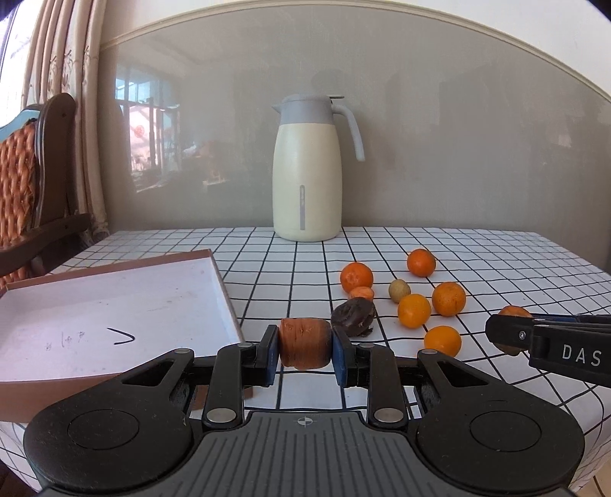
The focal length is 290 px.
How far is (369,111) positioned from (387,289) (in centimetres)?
41.8

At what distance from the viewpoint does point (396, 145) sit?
574 mm

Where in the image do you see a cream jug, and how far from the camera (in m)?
(307, 174), 0.471 m

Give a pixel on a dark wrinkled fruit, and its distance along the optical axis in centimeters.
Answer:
(351,317), 24.9 centimeters

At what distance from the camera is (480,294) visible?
12.75 inches

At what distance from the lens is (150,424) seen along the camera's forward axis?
5.2 cm

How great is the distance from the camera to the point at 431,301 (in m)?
0.317

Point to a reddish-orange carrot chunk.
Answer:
(304, 343)

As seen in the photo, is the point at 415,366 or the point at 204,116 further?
the point at 204,116

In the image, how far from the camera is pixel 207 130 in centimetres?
57.1

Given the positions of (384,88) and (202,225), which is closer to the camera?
(384,88)

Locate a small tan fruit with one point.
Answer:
(399,289)

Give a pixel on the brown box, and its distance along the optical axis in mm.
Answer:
(114,317), 270 mm

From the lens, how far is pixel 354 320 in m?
0.247

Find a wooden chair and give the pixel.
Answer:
(34, 179)

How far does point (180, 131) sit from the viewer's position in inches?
22.47

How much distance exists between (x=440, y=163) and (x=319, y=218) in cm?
33.9

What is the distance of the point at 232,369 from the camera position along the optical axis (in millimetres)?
83

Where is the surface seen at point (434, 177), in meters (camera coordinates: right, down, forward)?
(0.300, -0.202, 0.596)

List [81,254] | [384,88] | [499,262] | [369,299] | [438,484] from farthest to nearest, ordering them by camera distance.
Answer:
1. [384,88]
2. [81,254]
3. [499,262]
4. [369,299]
5. [438,484]

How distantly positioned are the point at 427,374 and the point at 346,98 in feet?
1.999

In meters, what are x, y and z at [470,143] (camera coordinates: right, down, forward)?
(0.395, -0.291, 0.560)

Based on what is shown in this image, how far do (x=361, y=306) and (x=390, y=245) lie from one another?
0.278 metres
